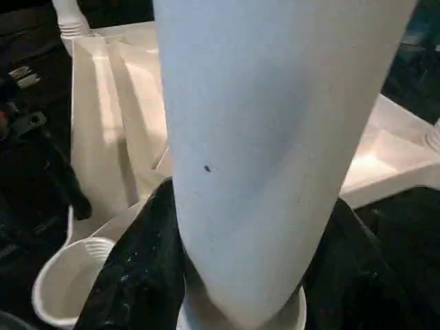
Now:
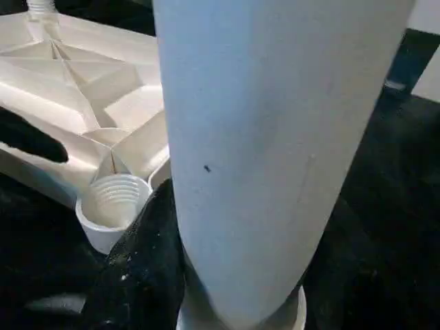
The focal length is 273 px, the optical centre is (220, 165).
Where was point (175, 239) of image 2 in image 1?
on the gripper
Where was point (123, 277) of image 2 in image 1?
on the gripper
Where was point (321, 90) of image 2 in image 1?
out of view
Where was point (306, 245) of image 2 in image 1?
on the gripper
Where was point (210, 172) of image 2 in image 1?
moved
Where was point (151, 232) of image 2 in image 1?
on the gripper
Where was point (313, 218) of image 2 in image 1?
on the gripper
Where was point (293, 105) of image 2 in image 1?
out of view
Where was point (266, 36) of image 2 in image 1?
out of view
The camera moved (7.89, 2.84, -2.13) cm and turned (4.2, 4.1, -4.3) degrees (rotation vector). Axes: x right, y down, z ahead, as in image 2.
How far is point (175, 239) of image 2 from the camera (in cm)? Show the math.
Match in image 1: it moves with the camera, so can't triangulate
Estimated depth ≈ 7.3 cm
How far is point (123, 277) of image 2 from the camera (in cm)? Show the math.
Match in image 1: it moves with the camera, so can't triangulate
Estimated depth ≈ 5.7 cm
